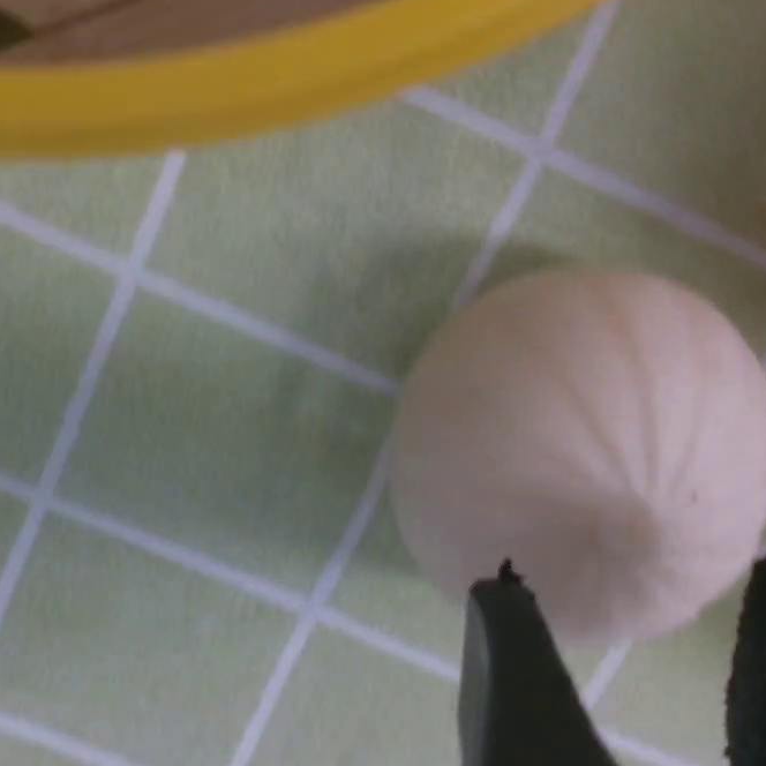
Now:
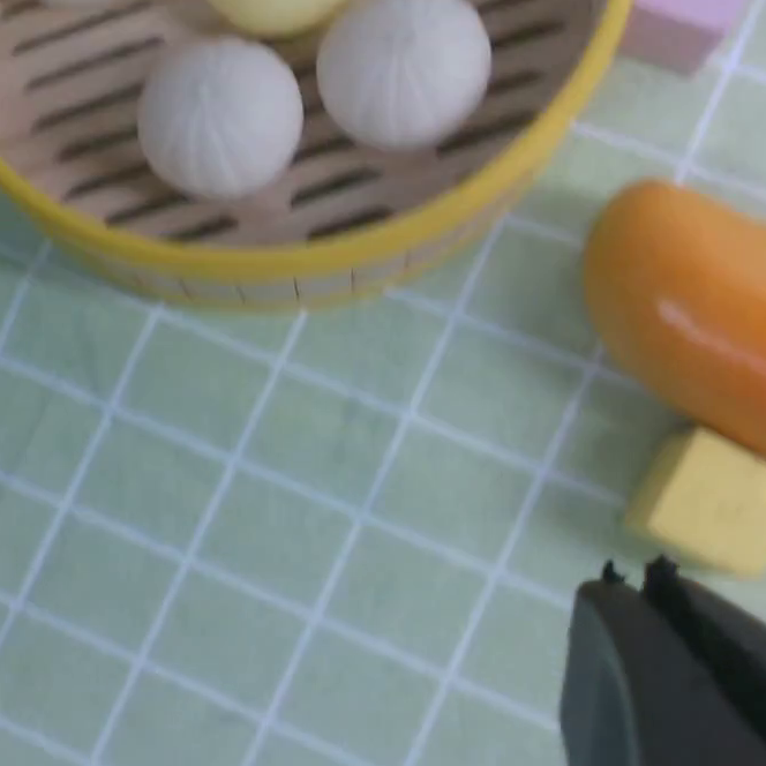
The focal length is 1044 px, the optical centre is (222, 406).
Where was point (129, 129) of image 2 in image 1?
out of view
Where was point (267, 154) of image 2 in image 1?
out of view
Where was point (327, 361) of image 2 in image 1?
[242, 254]
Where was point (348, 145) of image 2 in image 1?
out of view
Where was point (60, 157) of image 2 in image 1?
out of view
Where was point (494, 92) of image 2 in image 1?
out of view
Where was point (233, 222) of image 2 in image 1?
out of view
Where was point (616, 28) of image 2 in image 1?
out of view
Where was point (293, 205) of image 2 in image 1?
out of view
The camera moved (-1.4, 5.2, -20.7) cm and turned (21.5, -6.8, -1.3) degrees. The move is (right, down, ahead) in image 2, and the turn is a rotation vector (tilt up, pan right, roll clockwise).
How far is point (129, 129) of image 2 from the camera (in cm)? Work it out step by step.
In image 1: out of view, so can't triangulate
Depth ~ 35.6 cm
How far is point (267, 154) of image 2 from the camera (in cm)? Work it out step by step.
In image 1: out of view, so can't triangulate
Depth ~ 31.5 cm
